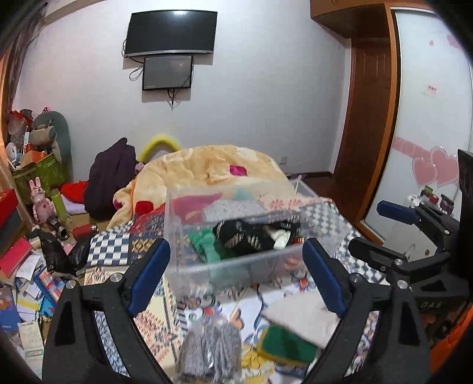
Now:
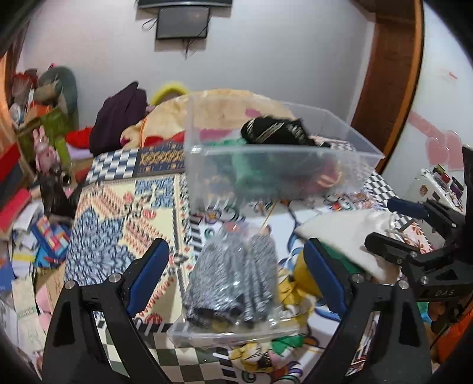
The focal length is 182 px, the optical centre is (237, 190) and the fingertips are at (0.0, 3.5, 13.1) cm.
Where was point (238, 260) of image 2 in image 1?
[210, 343]
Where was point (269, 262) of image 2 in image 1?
[233, 344]
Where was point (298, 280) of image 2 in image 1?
[259, 351]
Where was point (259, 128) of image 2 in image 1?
[225, 236]
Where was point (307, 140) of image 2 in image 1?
[264, 246]
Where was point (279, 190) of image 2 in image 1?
[250, 275]
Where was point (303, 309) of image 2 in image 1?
[262, 371]
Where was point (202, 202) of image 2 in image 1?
[186, 291]
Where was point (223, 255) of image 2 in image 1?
[200, 340]
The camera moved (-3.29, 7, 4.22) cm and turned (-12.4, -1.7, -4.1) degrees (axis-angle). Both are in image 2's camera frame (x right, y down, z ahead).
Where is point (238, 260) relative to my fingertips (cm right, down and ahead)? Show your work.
Match in image 1: (210, 343)
Lens distortion: too large to triangulate
Estimated depth ≈ 12.2 cm
Right of the camera ≈ 0.1 cm
Down from the camera ≈ 4.9 cm
Offset = (right, down, depth) - fingertips = (0.1, 4.9, 12.2) - (0.0, 3.5, 13.1) = (0.1, 1.4, -0.9) cm
Between the fingers? maybe
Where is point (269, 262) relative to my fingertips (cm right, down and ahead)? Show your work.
Match in image 1: (233, 344)
Lens distortion: too large to triangulate
Estimated depth ≈ 12.5 cm
Right of the camera ≈ 2.4 cm
Down from the camera ≈ 5.3 cm
Offset = (right, down, depth) - fingertips = (2.4, 5.3, 12.5) - (0.0, 3.5, 13.1) = (2.4, 1.8, -0.6) cm
Between the fingers? maybe
